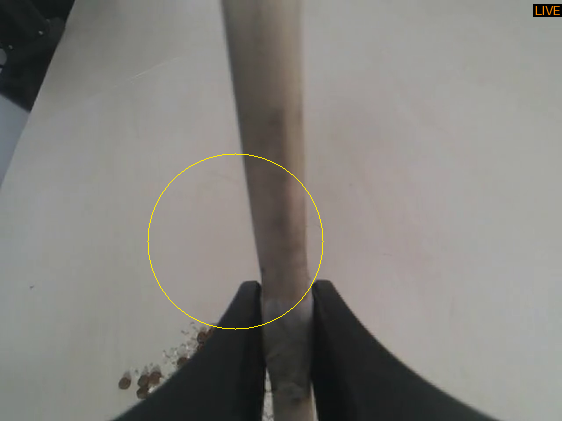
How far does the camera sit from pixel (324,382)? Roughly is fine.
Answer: Roughly 9 centimeters from the viewpoint.
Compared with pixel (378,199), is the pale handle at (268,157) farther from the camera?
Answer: no
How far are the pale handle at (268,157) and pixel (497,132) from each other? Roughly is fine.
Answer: Straight line: 32 centimeters.
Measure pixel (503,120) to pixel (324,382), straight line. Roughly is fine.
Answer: Just about 32 centimeters.
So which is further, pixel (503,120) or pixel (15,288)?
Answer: I think pixel (15,288).
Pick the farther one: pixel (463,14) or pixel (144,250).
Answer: Pixel (463,14) is further.
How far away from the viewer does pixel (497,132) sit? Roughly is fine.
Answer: Approximately 34 centimeters.
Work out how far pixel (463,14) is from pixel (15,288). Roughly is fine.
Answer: approx 52 centimeters
